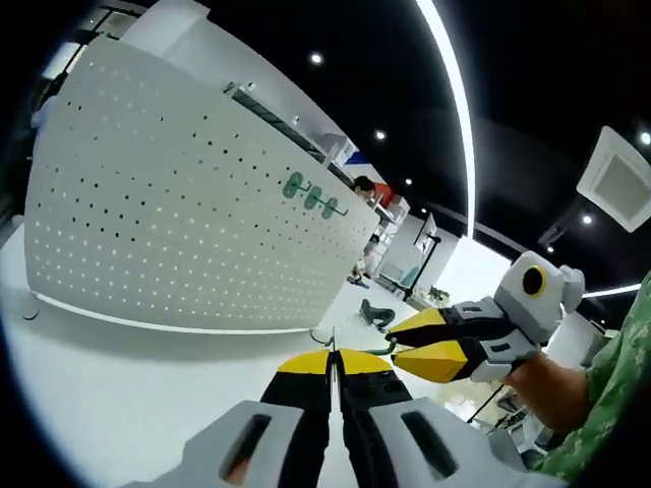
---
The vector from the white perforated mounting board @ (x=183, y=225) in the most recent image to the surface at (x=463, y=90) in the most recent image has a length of 200 centimeters.
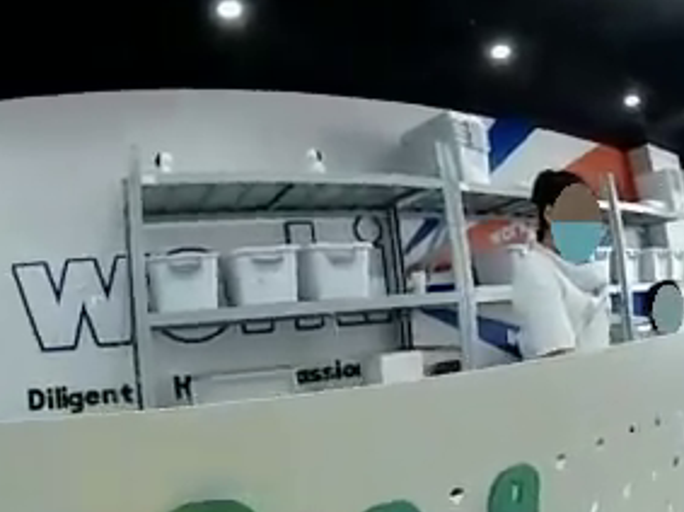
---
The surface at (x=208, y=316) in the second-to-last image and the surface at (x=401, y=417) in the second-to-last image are 38 centimeters apart.
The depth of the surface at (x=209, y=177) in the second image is 205 centimeters.
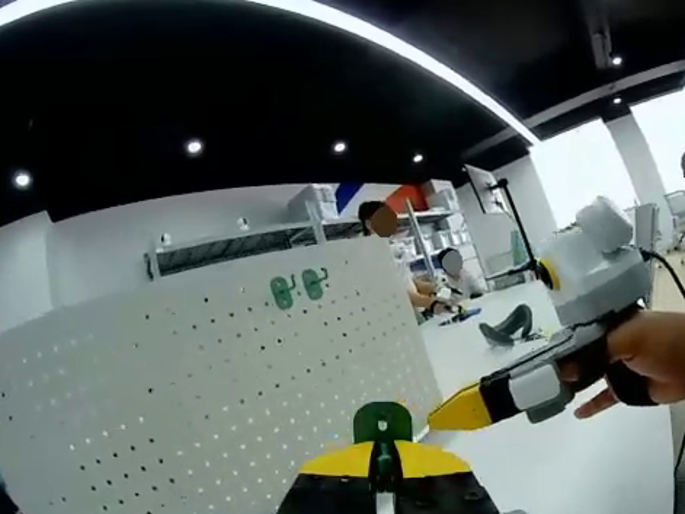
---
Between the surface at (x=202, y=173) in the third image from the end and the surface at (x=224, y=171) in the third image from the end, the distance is 3 centimeters.
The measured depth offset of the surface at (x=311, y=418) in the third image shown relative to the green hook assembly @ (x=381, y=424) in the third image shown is 26 centimeters.
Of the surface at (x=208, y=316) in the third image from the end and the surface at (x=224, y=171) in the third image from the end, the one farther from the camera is the surface at (x=208, y=316) in the third image from the end.
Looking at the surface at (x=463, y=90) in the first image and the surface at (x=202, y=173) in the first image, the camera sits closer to the surface at (x=202, y=173) in the first image.
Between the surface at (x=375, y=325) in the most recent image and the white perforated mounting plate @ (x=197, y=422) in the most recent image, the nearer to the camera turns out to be the white perforated mounting plate @ (x=197, y=422) in the most recent image.
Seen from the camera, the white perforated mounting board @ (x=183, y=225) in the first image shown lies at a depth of 24 centimeters.
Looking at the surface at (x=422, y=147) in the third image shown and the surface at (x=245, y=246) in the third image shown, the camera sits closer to the surface at (x=245, y=246) in the third image shown.
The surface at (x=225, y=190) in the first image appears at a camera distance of 26 centimeters.
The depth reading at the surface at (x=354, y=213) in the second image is 296 centimeters.
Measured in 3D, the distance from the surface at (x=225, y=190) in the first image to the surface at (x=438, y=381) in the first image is 32 centimeters.
